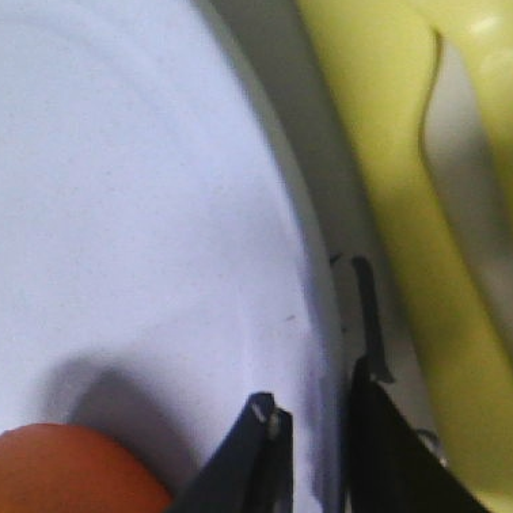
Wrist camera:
Query: Left or right of the claw is the plate seen at (x=101, y=254)?
Result: left
Query: Wrist camera view: which way, up or down, to aim the gripper at the plate seen at (x=101, y=254)?
Result: up
Query: What depth would a depth sensor at the camera report for the plate seen at (x=101, y=254)? I need it in cm. Leave out the unit.
Result: 16.0
